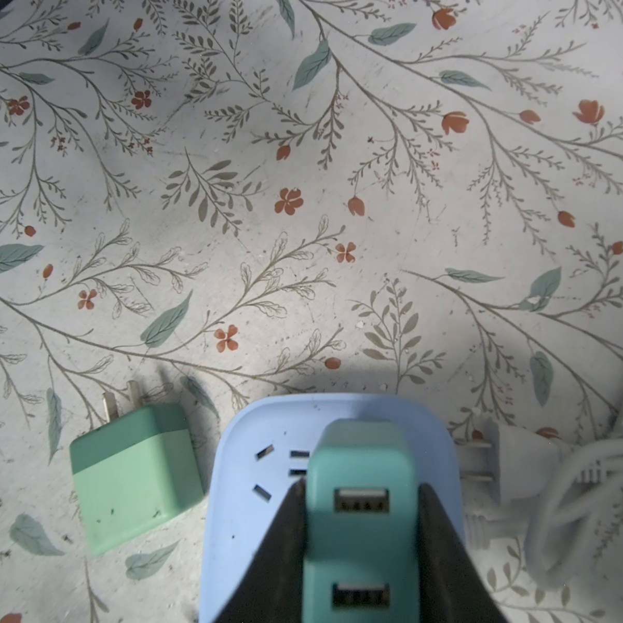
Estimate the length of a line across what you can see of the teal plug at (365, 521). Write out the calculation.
Actual size: about 2.5 cm
Opposite edges: (306, 521), (417, 521)
Size in pixels = 417 - 306 = 111 px
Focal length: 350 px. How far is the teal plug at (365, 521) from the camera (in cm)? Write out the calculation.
Depth = focal length * actual size / size in pixels = 350 * 2.5 / 111 = 7.9 cm
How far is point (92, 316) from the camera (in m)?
0.194
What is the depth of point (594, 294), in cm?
17.1
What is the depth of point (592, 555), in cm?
14.5
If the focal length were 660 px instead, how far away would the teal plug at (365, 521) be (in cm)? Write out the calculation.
Depth = focal length * actual size / size in pixels = 660 * 2.5 / 111 = 14.9 cm
